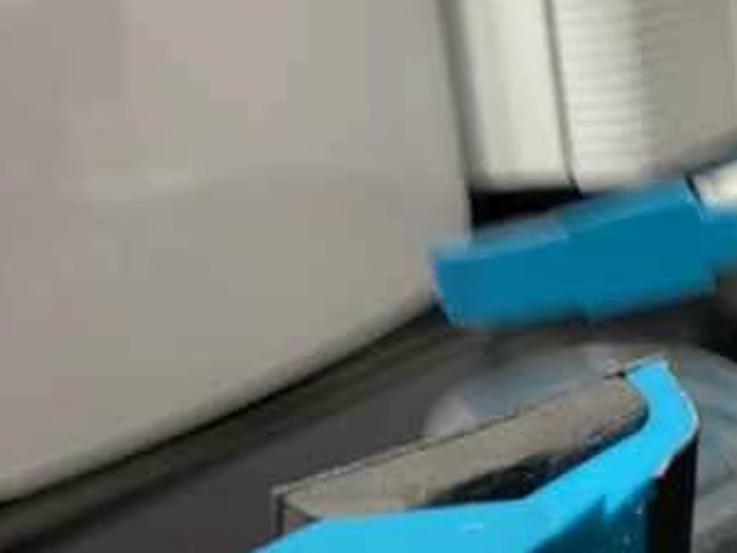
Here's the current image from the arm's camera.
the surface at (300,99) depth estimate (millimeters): 428
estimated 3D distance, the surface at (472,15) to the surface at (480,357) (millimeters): 171
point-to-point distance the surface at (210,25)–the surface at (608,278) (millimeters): 166
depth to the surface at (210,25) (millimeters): 398
